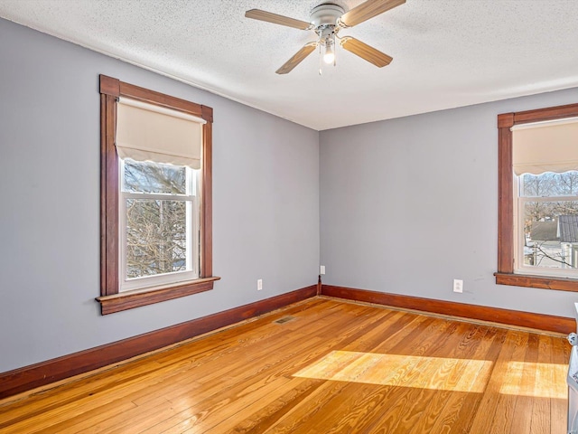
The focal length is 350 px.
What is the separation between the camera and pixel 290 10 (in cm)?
212

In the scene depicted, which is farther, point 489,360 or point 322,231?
point 322,231

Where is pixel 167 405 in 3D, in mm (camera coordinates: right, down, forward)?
(-757, 1174, 2186)

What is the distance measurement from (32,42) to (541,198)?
457 centimetres

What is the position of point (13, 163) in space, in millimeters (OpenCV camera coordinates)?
(-1778, -346, 2260)

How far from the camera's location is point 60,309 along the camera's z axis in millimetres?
2473

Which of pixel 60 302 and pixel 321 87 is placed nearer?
pixel 60 302

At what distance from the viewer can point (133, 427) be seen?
6.45 feet

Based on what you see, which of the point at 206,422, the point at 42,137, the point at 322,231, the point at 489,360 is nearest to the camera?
the point at 206,422

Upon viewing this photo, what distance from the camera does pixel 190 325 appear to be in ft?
10.8

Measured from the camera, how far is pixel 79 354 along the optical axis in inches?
99.8

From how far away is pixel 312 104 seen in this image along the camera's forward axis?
3912 millimetres

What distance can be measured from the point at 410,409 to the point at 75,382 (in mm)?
2262

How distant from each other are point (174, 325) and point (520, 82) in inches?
153

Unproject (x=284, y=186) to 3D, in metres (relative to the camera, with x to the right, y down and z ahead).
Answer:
(-0.06, -0.39, 4.48)

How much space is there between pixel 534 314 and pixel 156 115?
13.5 feet

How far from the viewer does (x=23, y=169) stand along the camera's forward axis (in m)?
2.30

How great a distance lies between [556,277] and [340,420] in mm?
2825

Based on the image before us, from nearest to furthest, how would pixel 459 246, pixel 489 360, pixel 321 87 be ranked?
pixel 489 360 → pixel 321 87 → pixel 459 246

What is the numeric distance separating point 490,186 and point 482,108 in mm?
858

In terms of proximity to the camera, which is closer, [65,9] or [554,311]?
[65,9]

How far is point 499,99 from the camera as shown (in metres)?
3.70

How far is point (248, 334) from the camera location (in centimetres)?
344
